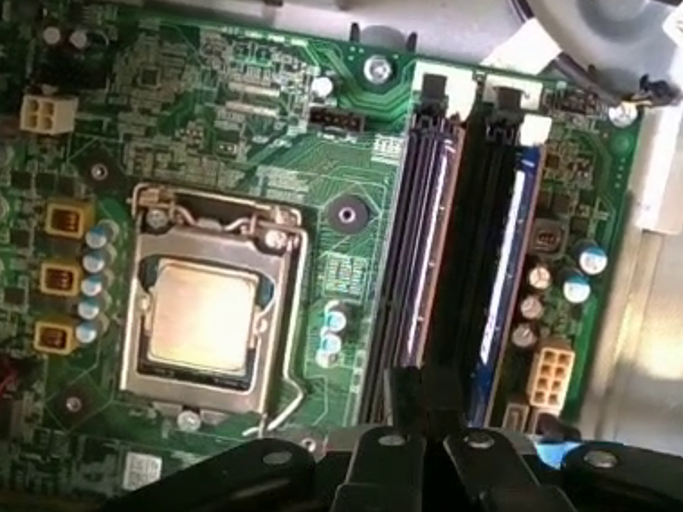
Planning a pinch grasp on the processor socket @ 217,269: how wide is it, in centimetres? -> 5.0 centimetres
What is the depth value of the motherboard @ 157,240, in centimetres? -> 21.0 centimetres
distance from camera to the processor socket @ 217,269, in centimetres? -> 21.1 centimetres
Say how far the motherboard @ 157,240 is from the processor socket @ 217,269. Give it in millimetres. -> 19 millimetres
